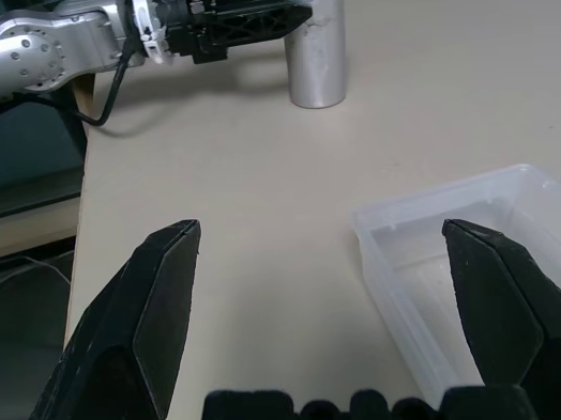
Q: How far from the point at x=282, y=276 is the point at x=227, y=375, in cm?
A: 6.7
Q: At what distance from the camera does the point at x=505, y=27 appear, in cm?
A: 52.3
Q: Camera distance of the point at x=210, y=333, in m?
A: 0.224
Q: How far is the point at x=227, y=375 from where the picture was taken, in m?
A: 0.203
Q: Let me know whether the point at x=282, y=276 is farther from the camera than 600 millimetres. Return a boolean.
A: False
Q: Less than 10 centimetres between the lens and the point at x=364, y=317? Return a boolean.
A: False
